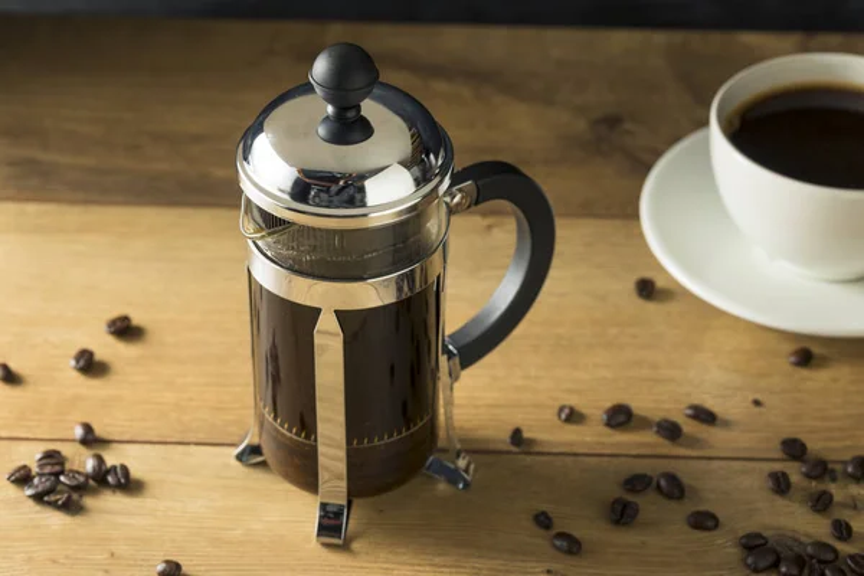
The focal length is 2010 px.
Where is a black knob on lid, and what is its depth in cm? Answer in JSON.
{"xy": [344, 92], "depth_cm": 72.6}
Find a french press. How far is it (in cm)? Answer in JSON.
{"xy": [366, 285], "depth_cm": 76.2}
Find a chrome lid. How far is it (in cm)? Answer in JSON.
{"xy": [343, 149], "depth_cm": 73.7}
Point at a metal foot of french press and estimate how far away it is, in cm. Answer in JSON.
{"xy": [455, 454], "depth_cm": 85.7}
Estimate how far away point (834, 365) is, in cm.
91.9
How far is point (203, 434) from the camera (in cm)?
87.4
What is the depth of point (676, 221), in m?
0.963
